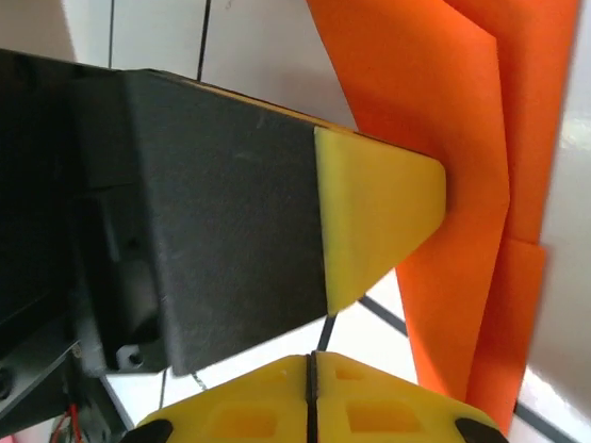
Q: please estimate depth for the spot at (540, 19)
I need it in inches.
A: 3.4 inches
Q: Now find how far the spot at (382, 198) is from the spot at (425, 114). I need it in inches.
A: 1.4 inches
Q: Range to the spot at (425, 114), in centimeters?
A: 10.6 centimeters
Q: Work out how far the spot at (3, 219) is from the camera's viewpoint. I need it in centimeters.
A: 7.0 centimeters
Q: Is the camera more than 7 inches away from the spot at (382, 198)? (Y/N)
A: N
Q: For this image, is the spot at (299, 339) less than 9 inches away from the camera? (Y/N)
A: Y
